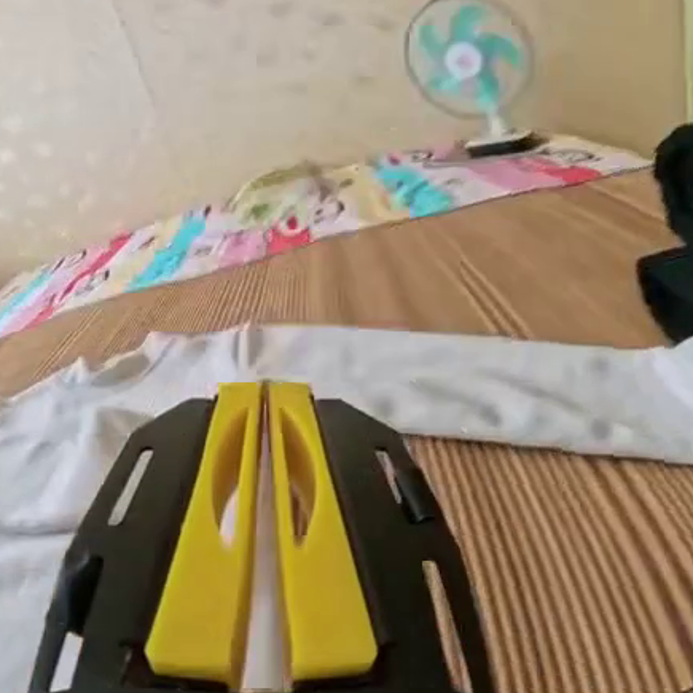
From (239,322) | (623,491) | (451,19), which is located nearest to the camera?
(623,491)

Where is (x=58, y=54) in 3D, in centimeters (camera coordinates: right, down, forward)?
(-106.5, -121.4, 132.8)

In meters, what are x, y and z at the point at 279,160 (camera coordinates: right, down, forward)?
(-0.236, -0.724, 1.644)

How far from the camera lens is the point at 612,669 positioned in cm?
18.3

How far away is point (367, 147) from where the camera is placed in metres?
1.63

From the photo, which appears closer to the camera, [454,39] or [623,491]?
[623,491]

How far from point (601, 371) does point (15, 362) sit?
1025 mm

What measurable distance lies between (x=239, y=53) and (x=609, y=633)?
71.70 inches

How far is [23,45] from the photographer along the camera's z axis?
4.184ft

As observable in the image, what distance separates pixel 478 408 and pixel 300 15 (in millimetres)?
1615

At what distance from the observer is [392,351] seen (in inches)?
18.87

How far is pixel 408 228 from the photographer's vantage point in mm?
886

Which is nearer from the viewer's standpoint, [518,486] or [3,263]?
[518,486]

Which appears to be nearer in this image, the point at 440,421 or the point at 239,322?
the point at 440,421

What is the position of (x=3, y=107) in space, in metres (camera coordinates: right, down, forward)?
(-1.378, -1.081, 1.382)

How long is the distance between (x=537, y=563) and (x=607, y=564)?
4.7 cm

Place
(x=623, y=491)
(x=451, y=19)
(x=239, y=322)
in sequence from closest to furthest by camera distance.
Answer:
(x=623, y=491), (x=239, y=322), (x=451, y=19)

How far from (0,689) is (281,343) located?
1.490 feet

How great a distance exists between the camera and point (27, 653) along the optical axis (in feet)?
0.71

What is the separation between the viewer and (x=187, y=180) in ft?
5.42

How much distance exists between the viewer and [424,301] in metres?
0.60

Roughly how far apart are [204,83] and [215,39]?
177 mm

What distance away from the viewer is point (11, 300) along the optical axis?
137.0 cm
